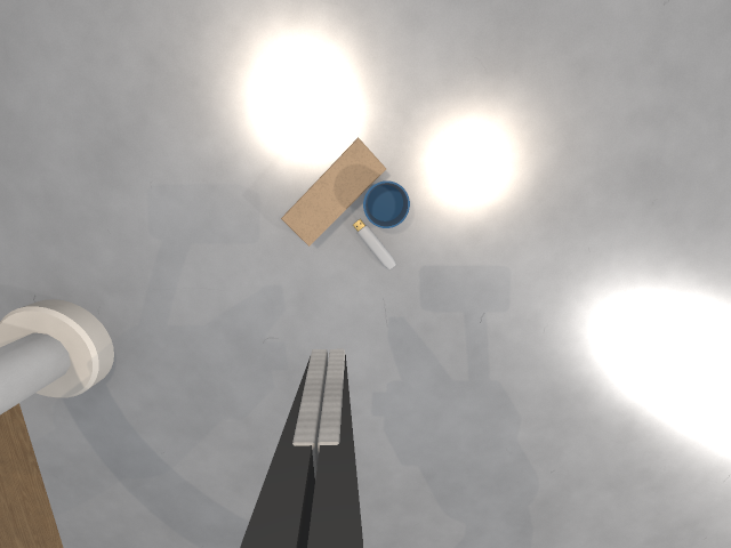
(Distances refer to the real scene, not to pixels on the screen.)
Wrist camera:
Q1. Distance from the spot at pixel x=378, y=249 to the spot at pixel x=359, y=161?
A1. About 6.9 centimetres.

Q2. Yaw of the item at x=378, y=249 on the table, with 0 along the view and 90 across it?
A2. About 44 degrees.

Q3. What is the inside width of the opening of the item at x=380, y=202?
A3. About 3.0 centimetres.

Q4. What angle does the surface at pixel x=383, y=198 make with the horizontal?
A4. About 0 degrees.

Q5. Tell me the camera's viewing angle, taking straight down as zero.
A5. About 16 degrees.

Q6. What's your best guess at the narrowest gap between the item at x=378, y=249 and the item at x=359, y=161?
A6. About 1.2 centimetres.

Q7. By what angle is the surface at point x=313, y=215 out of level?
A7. About 0 degrees.

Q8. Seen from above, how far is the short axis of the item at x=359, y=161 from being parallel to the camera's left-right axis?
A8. About 41 degrees.

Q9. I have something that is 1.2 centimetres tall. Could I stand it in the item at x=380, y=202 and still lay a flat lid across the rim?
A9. Yes.

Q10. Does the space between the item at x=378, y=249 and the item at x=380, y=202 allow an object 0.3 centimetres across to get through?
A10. Yes.

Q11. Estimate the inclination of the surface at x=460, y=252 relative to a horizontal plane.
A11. About 0 degrees.

